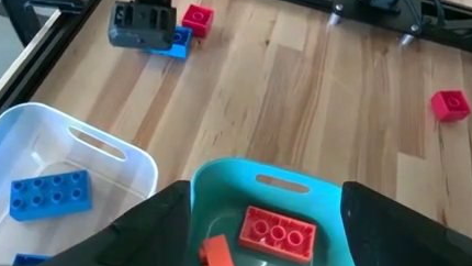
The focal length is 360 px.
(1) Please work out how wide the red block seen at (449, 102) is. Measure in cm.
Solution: roughly 3.9 cm
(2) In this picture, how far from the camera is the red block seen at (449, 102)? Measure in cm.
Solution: roughly 41.6 cm
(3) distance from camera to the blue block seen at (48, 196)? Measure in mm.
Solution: roughly 306 mm
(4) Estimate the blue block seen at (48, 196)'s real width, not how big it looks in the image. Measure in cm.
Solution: roughly 3.7 cm
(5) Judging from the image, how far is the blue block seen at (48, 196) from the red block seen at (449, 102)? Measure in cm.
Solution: roughly 43.7 cm
